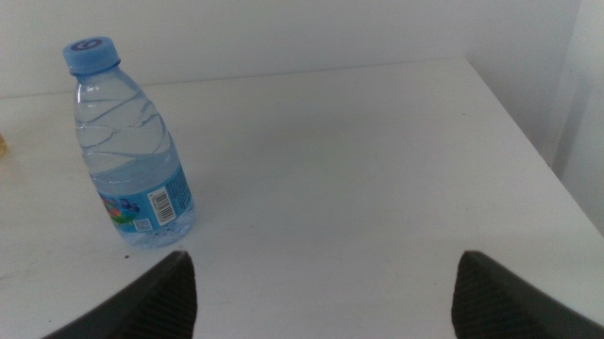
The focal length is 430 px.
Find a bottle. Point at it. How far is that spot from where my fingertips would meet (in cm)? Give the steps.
Where the fingertips would meet: pixel (325, 282), depth ≈ 11.9 cm
Bottle: pixel (128, 149), depth ≈ 30.3 cm
Ahead = object depth - fingertip depth = 30.3 - 11.9 = 18.4 cm
Right of the fingertips ≈ -12.9 cm
Down from the fingertips ≈ -4.6 cm
Total distance = √(ahead² + right² + down²) = √(18.4² + (-12.9)² + (-4.6)²) = 22.9 cm
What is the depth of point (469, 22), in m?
0.584
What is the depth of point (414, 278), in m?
0.303
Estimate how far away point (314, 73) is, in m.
0.612
